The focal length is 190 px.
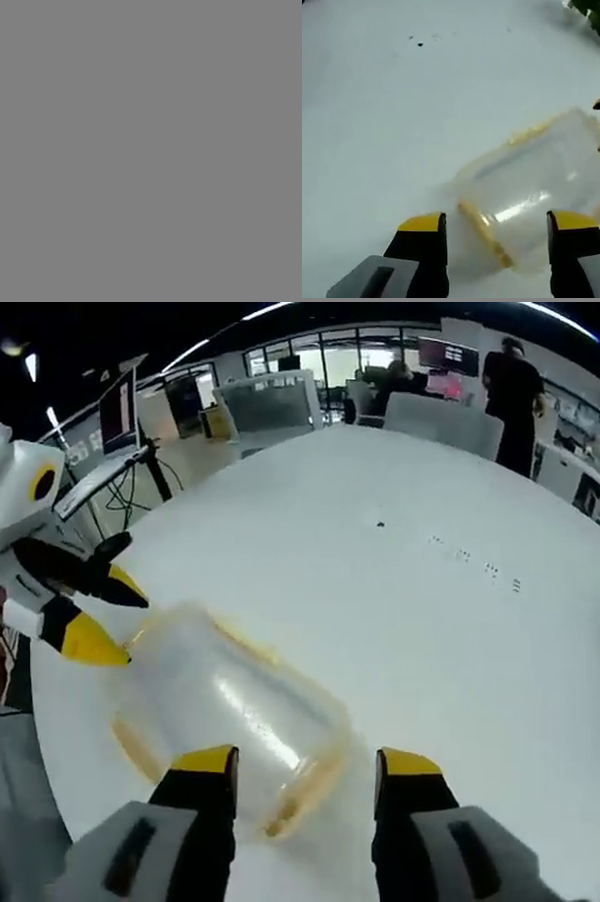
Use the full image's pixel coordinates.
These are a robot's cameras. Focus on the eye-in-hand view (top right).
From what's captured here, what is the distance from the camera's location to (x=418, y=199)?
212 millimetres

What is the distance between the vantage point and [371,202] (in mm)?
206

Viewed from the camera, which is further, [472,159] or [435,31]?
[435,31]

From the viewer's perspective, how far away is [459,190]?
218 mm

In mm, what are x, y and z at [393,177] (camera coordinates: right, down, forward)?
(-68, 33, 222)

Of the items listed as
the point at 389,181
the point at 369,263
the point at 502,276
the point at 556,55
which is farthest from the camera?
the point at 556,55

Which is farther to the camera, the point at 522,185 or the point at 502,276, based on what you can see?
the point at 522,185

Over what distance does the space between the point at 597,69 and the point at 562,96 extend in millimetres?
199

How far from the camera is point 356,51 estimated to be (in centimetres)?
31.8

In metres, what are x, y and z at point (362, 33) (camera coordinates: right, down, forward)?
(-0.216, -0.241, 0.348)

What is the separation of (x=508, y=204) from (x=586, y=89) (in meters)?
0.289

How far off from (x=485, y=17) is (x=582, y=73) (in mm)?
276

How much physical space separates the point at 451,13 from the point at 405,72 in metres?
0.244

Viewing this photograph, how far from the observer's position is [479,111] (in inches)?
10.53

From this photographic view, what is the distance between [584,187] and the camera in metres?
0.219

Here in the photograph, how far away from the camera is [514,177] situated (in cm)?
22.6

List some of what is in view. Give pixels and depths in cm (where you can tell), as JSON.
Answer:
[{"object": "clear plastic container", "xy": [544, 177]}, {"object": "white table", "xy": [355, 103], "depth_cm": 26.4}]

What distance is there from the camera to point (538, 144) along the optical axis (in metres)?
0.247
